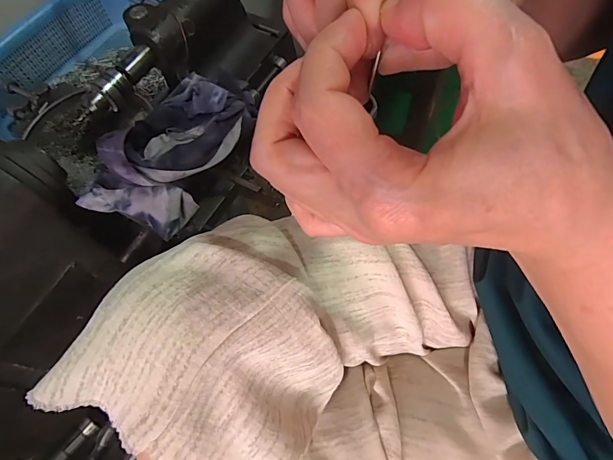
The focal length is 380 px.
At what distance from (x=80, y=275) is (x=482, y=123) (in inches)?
15.13

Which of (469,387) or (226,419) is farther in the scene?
(469,387)

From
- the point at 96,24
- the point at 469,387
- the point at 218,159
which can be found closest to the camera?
the point at 469,387

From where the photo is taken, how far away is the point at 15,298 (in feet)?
1.07

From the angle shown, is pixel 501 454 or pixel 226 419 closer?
pixel 226 419

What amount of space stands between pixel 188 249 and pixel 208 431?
0.11m

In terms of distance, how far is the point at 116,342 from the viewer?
0.22m

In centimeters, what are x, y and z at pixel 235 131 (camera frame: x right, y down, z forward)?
(-6.8, -9.4, 36.9)

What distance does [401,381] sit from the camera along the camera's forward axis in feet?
1.08

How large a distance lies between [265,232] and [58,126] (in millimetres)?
314

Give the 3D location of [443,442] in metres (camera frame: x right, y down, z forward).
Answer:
(0.103, 0.160, 0.290)

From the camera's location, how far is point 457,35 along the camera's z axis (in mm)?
102

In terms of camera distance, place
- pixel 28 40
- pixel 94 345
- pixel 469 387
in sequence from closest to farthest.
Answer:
1. pixel 94 345
2. pixel 469 387
3. pixel 28 40

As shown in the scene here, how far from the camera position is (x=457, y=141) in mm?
104

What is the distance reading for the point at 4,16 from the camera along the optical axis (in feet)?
2.23

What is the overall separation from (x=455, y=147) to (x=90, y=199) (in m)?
0.33

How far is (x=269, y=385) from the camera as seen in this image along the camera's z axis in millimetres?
253

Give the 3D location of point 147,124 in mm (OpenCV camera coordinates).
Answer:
(-140, -93, 337)

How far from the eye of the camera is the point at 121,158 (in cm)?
30.6

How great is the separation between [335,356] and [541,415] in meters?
0.15

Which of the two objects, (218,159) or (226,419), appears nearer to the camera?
(226,419)

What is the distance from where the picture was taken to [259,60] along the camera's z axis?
1.673 feet

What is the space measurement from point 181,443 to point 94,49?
68.5 centimetres
